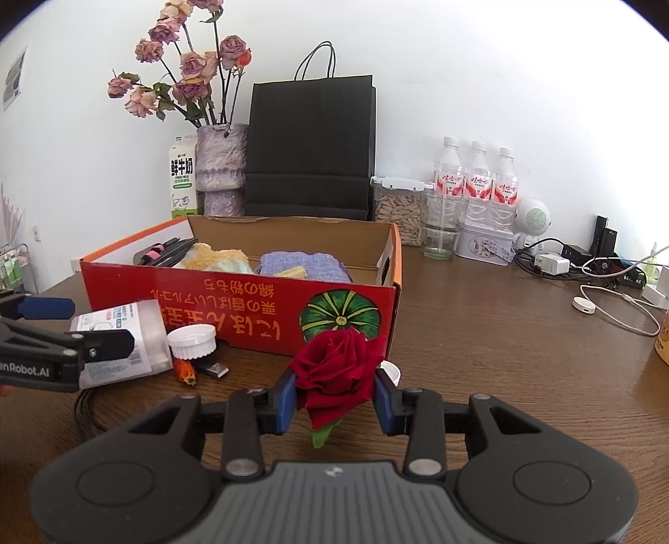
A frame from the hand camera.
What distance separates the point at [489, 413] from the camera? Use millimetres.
76 millimetres

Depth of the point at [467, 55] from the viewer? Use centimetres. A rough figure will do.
46 centimetres

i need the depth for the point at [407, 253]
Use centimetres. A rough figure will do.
53 centimetres

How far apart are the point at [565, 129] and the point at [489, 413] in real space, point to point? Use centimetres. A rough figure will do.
75 centimetres

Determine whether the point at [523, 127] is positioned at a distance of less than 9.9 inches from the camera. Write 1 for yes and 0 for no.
0

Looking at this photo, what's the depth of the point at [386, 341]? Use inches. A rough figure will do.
9 inches

